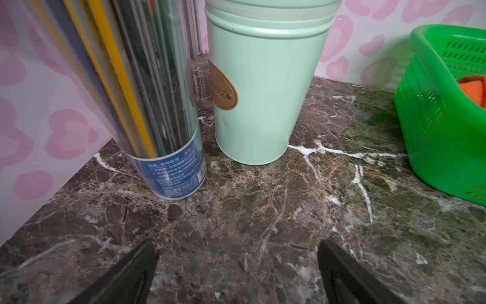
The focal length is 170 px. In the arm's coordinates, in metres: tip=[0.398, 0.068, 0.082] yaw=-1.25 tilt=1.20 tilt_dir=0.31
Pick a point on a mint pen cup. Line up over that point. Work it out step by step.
Mint pen cup: pixel (262, 92)
Where the gripper would land: (236, 270)
Gap right in the image ≈ 0.019 m
Gap up in the image ≈ 0.100 m
Image right, in the arm's axes = (cos(yaw), sin(yaw)) = (cos(-1.25), sin(-1.25)) = (0.315, -0.949)
Image up, in the arm's axes = (-sin(yaw), cos(yaw)) = (0.949, 0.315)
Move = gap right × image right + gap up × image up = 0.019 × (0.315, -0.949) + 0.100 × (0.949, 0.315) = (0.101, 0.013) m
Goal = tip + move = (0.398, 0.068) + (0.101, 0.013) = (0.499, 0.081) m
Length of the move = √(0.101² + 0.013²) = 0.102 m
Lined up before the move (within 0.02 m)? 0.102 ≥ 0.02, so no
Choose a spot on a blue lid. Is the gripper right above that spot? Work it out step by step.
Blue lid: pixel (174, 174)
Where the gripper would land: (236, 270)
Gap right in the image ≈ -0.057 m
Gap up in the image ≈ 0.061 m
Image right, in the arm's axes = (cos(yaw), sin(yaw)) = (cos(-1.25), sin(-1.25)) = (0.315, -0.949)
Image up, in the arm's axes = (-sin(yaw), cos(yaw)) = (0.949, 0.315)
Move = gap right × image right + gap up × image up = -0.057 × (0.315, -0.949) + 0.061 × (0.949, 0.315) = (0.040, 0.073) m
Goal = tip + move = (0.398, 0.068) + (0.040, 0.073) = (0.438, 0.141) m
Length of the move = √(0.040² + 0.073²) = 0.083 m
Lined up (within 0.02 m)? 0.083 ≥ 0.02, so no
